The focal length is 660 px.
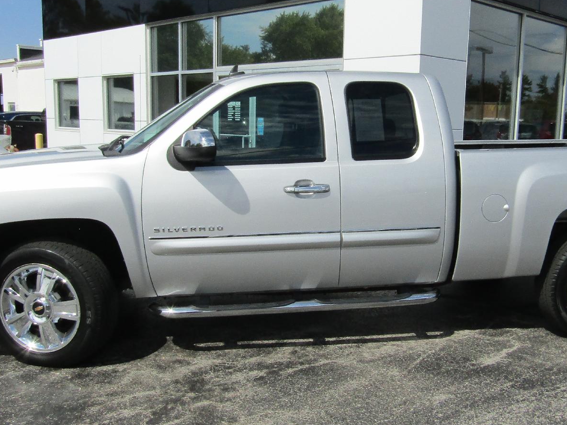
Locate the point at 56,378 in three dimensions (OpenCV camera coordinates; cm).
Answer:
(-145, 107, 429)

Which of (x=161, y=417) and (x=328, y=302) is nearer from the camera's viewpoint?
(x=161, y=417)

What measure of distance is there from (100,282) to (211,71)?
29.0ft

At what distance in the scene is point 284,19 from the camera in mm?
11046

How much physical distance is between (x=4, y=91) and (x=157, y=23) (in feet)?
127

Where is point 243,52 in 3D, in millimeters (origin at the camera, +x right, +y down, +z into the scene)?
(-694, -2836, 11895)

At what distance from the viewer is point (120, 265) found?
468 centimetres

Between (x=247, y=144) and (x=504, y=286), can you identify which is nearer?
(x=247, y=144)

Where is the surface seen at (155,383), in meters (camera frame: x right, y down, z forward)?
(-0.80, 1.07, 4.16)

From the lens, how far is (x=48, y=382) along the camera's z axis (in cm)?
423

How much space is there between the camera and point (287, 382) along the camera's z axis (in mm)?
4162

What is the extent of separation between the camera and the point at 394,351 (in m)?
4.73

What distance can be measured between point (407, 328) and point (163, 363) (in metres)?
1.98

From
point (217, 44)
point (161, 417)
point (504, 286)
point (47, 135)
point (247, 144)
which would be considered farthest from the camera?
point (47, 135)

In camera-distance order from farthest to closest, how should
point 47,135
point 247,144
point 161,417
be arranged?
point 47,135 > point 247,144 > point 161,417

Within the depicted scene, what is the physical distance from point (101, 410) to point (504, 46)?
30.3 ft

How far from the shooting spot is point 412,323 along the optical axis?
5418mm

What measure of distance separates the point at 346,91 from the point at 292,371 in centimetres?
196

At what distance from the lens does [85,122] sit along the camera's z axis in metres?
16.1

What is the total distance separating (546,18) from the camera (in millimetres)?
11506

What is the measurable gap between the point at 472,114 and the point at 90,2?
31.4ft

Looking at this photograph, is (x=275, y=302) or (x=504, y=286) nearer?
(x=275, y=302)

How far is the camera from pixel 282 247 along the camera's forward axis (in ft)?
14.6
